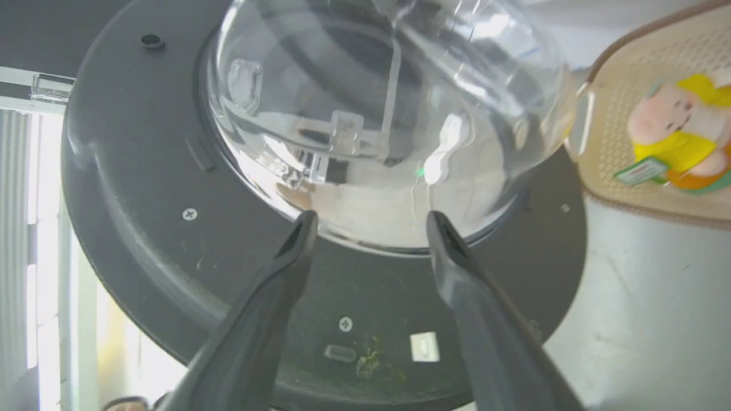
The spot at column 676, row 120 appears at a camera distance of 30.8 cm.
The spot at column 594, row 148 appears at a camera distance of 41.1 cm.
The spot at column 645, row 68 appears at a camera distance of 39.0 cm.
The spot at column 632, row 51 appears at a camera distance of 37.3 cm.
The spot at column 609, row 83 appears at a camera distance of 40.3 cm.
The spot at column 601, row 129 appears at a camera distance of 41.1 cm.
